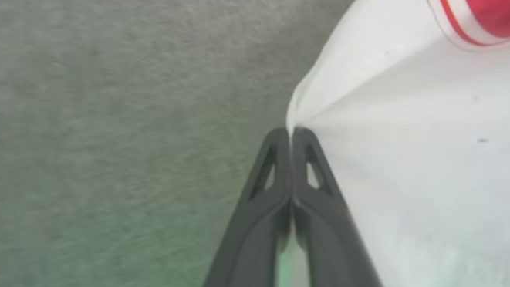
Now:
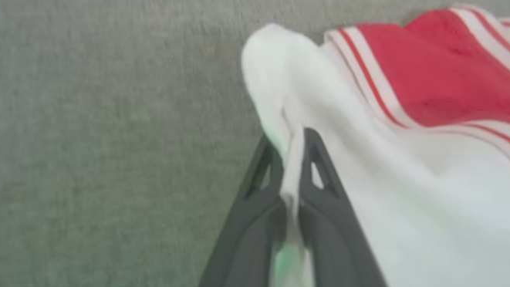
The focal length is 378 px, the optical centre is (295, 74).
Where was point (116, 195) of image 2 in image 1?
out of view
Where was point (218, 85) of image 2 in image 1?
[72, 36]
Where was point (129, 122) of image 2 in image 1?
out of view
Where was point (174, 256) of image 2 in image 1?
[37, 222]
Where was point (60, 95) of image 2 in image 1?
out of view
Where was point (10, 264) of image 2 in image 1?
out of view
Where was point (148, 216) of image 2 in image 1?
[6, 186]
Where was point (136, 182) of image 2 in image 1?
out of view
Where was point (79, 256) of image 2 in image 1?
out of view
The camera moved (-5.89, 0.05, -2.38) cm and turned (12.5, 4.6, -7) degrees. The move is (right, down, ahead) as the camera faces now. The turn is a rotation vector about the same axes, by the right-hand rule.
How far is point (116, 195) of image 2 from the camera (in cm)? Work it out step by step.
Same point in image 1: out of view, so can't triangulate
Estimated depth ~ 12.7 cm
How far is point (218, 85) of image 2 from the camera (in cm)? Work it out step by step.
Same point in image 1: (72, 36)
Lens distortion: small
Without the rotation = (72, 36) rotated by (-12.5, -4.6, 7) degrees = (32, 89)
Disparity in x = 32 - 218 = -186 px
Pixels from centre = 32 - 295 = -263 px
Depth = (focal length * move right - pixels from centre * move ahead) / disparity = (378 * (-5.89) - (-263) * (-2.38)) / (-186) = (-2226.42 - 625.94) / (-186) = -2852.36 / (-186) = 15.3 cm
